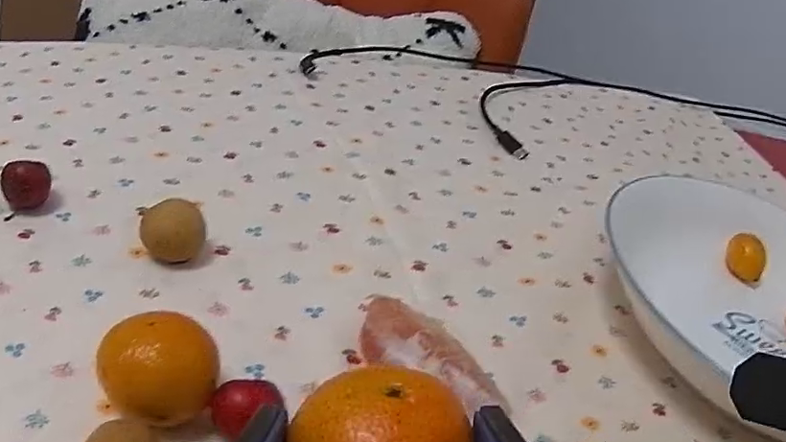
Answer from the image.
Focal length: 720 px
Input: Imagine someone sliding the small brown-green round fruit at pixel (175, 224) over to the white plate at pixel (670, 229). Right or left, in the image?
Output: right
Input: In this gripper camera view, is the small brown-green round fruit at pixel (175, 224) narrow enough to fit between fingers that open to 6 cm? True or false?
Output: true
